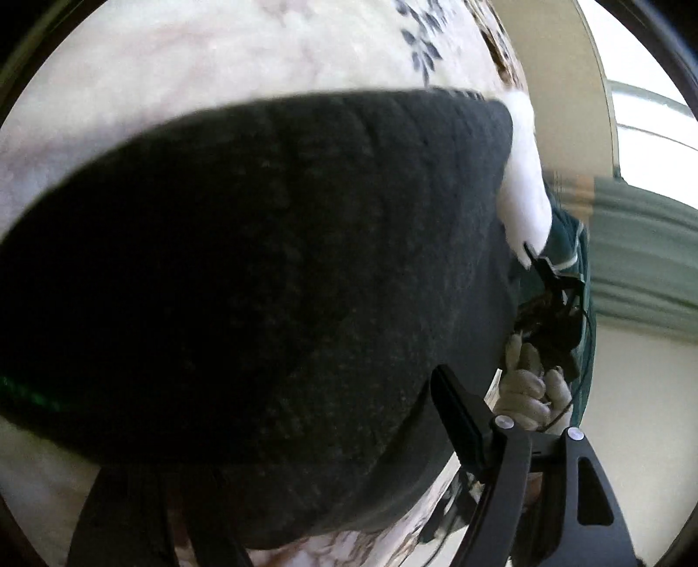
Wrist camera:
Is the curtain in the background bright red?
No, it's green
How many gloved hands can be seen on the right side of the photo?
One
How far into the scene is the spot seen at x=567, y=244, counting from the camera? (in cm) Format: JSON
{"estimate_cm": 43.8}
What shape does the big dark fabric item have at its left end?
Its left end is broad and rounded.
